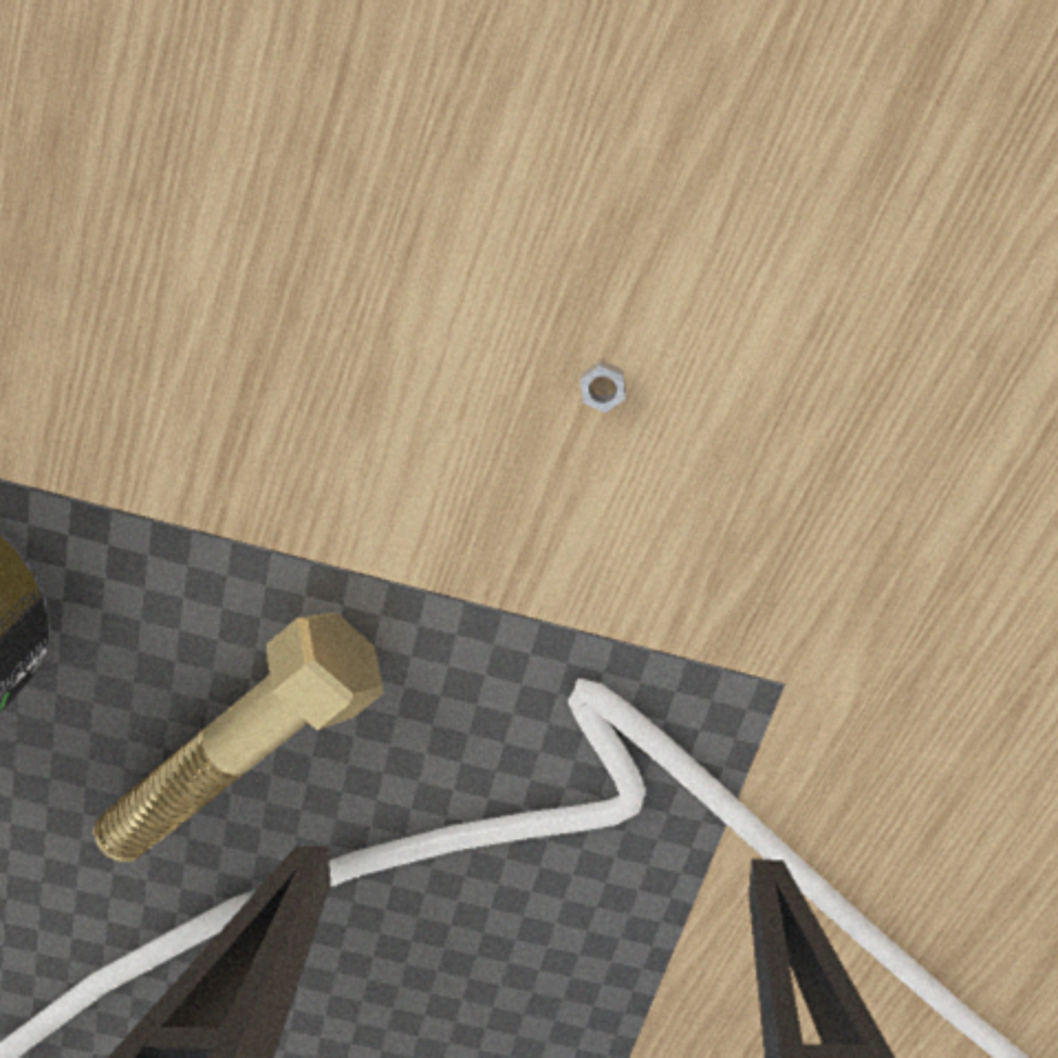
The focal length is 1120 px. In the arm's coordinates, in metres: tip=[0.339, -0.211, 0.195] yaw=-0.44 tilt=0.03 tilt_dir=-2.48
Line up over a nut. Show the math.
Nut: at (600, 400)
Where the gripper would land: (601, 439)
Error right in the image ≈ -0.001 m
Error up in the image ≈ 0.011 m
Image right, in the arm's axes = (cos(yaw), sin(yaw)) = (cos(-0.44), sin(-0.44)) = (0.905, -0.426)
Image up, in the arm's axes = (-sin(yaw), cos(yaw)) = (0.426, 0.905)
Move = error right × image right + error up × image up = -0.001 × (0.905, -0.426) + 0.011 × (0.426, 0.905) = (0.004, 0.010) m
Goal = tip + move = (0.339, -0.211) + (0.004, 0.010) = (0.343, -0.201) m
Distance to move = √(0.004² + 0.010²) = 0.011 m
Lined up already (within 0.02 m)? 0.011 < 0.02, so yes
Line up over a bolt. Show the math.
Bolt: at (296, 693)
Where the gripper would land: (601, 439)
Error right in the image ≈ -0.071 m
Error up in the image ≈ -0.058 m
Image right, in the arm's axes = (cos(yaw), sin(yaw)) = (cos(-0.44), sin(-0.44)) = (0.905, -0.426)
Image up, in the arm's axes = (-sin(yaw), cos(yaw)) = (0.426, 0.905)
Move = error right × image right + error up × image up = -0.071 × (0.905, -0.426) + (-0.058) × (0.426, 0.905) = (-0.089, -0.022) m
Goal = tip + move = (0.339, -0.211) + (-0.089, -0.022) = (0.250, -0.233) m
Distance to move = √((-0.089)² + (-0.022)²) = 0.092 m
Lined up already (within 0.02 m)? 0.092 ≥ 0.02, so no
